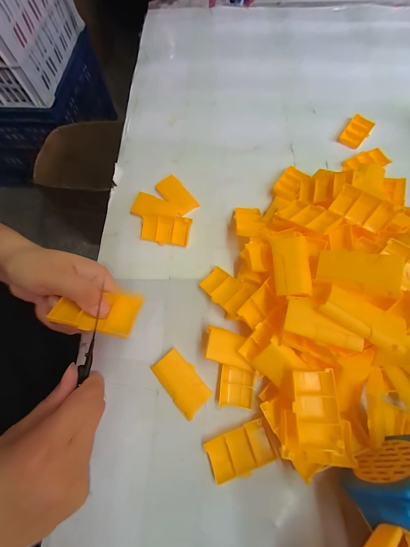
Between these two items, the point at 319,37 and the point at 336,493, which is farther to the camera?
the point at 319,37

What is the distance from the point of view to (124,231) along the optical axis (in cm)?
30.4

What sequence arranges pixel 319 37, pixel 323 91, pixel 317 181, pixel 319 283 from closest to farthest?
pixel 319 283
pixel 317 181
pixel 323 91
pixel 319 37

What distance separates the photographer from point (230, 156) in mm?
351

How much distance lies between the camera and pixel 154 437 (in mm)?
217

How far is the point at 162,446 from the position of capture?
21.6 centimetres

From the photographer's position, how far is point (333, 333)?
186 millimetres

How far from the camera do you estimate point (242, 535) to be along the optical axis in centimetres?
19.5

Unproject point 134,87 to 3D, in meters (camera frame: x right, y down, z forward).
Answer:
(-0.140, -0.366, 0.428)

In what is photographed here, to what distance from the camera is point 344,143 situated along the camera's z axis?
1.178ft

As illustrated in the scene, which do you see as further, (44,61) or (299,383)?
(44,61)

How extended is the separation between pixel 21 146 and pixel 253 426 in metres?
1.42

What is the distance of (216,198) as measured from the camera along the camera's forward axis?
1.059 ft

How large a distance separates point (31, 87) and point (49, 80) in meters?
0.09

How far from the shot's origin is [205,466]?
0.21 m

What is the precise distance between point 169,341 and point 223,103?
0.44m

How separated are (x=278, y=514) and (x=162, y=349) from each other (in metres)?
0.18

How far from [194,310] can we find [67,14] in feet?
4.82

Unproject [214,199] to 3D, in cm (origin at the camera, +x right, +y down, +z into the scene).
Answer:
(1.4, -11.0, 32.2)

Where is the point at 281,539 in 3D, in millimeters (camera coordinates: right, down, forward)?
(69, 238, 194)

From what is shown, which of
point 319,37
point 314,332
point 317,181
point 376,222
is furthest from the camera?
point 319,37

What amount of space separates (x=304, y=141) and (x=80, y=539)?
22.10 inches
